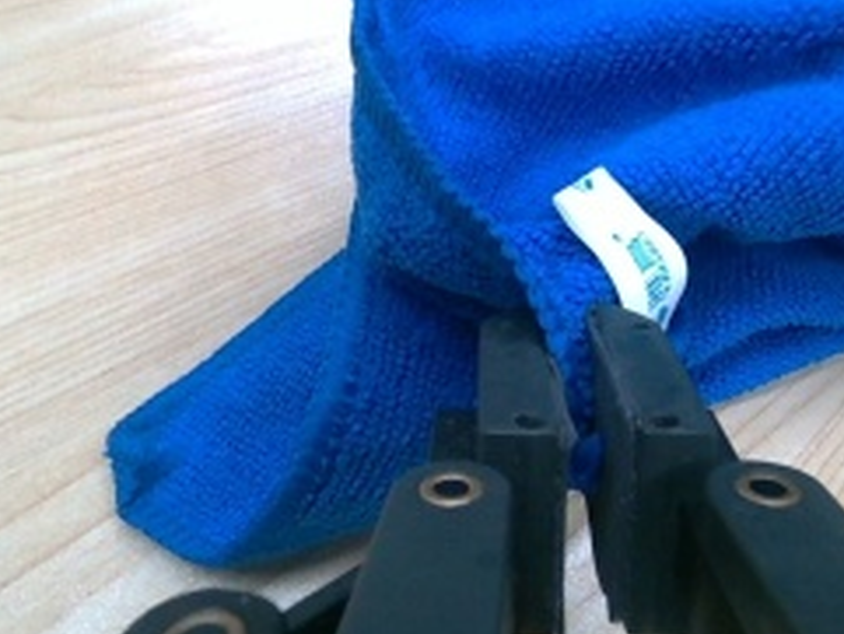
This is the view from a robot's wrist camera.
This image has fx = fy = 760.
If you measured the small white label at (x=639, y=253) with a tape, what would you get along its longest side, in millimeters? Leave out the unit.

23

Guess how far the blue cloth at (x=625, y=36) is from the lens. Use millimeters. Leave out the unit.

118

